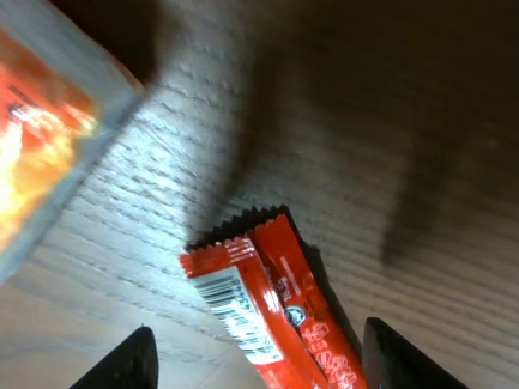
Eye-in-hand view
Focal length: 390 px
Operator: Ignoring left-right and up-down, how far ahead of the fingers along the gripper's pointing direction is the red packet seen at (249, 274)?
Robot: 18mm
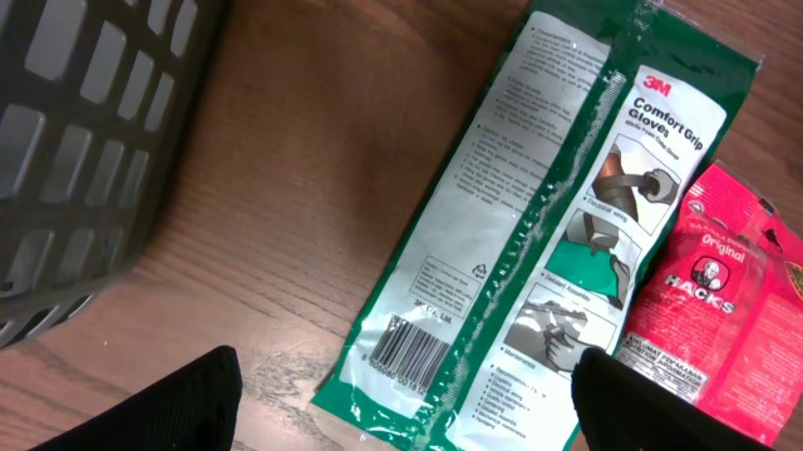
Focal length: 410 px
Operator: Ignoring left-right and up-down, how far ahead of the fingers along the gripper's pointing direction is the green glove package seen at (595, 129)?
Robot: 159mm
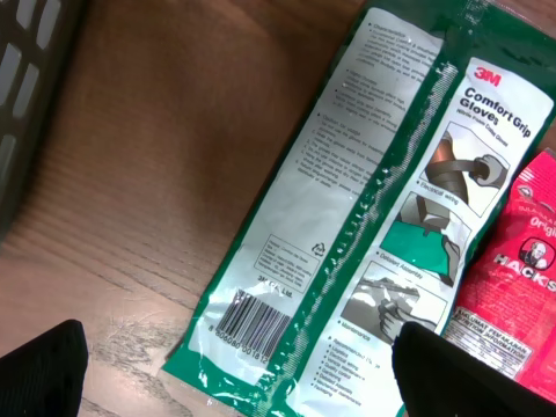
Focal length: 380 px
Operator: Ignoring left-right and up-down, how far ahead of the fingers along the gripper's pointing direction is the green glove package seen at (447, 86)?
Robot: 166mm
